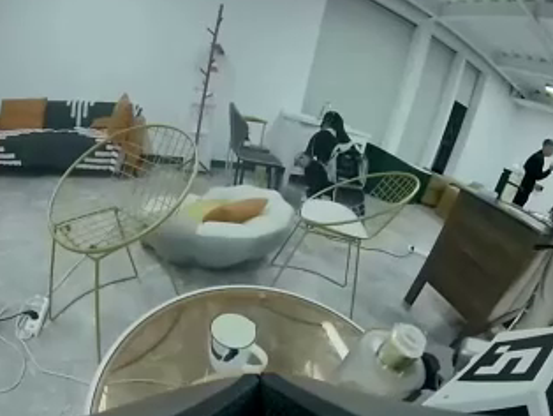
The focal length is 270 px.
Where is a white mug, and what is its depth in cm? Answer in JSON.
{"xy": [233, 351], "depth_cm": 39.0}
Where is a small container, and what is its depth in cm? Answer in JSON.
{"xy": [386, 360], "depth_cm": 19.9}
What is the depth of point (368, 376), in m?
0.20
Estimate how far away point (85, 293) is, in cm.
108.4
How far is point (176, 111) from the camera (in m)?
2.69
